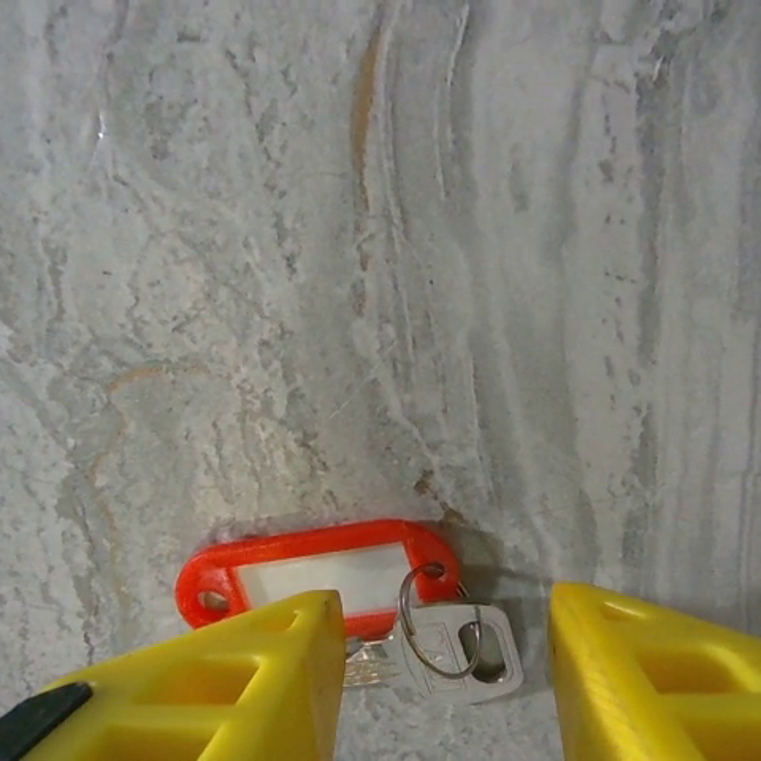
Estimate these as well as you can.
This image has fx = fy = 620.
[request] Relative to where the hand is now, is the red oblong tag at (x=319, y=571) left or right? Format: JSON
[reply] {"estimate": "left"}
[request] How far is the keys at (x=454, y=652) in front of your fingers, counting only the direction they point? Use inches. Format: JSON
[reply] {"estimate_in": 0.4}
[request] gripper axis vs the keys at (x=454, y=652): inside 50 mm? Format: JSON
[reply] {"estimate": true}
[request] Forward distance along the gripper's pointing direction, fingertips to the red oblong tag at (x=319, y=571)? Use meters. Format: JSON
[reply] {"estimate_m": 0.013}
